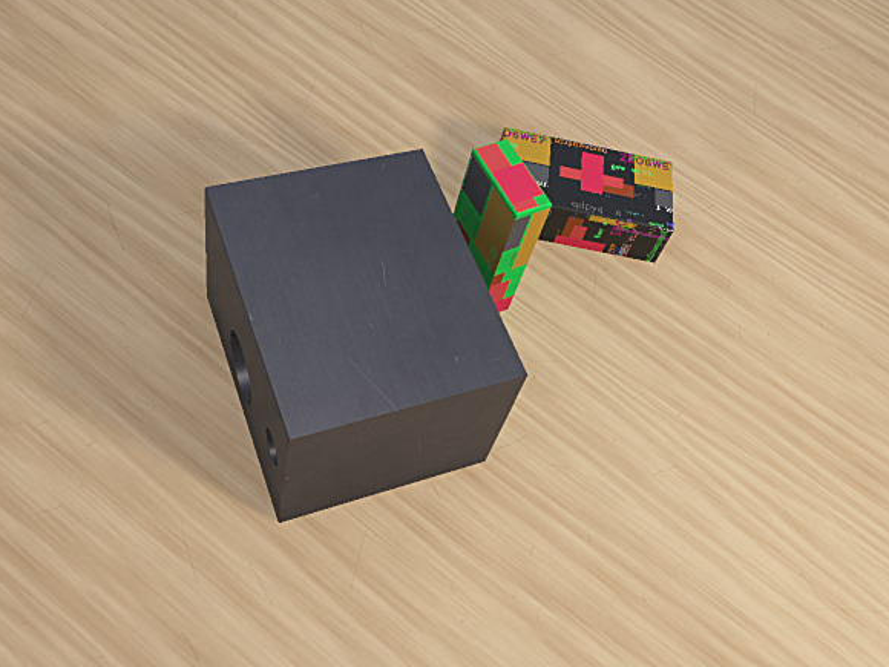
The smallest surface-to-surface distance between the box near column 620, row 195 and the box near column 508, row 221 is 1.3 cm.
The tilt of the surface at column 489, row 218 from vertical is 0 degrees.
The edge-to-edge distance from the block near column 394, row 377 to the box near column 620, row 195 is 4.1 cm.
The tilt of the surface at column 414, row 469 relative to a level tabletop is 90 degrees.
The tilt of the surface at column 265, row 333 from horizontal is 0 degrees.
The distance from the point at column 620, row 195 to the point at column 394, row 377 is 16.0 cm.
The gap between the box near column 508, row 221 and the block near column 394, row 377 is 1.6 cm.
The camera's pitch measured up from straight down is 33 degrees.
